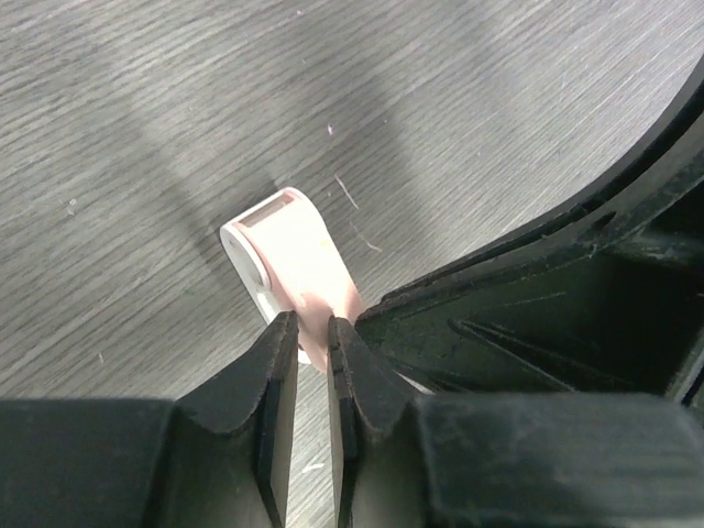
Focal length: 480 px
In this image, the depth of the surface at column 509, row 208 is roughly 24.4 centimetres.
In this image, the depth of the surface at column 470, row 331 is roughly 12.7 centimetres.
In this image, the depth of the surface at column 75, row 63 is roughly 13.0 centimetres.
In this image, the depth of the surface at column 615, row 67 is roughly 27.9 centimetres.
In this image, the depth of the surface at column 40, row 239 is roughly 13.1 centimetres.
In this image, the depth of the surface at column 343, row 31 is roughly 17.8 centimetres.
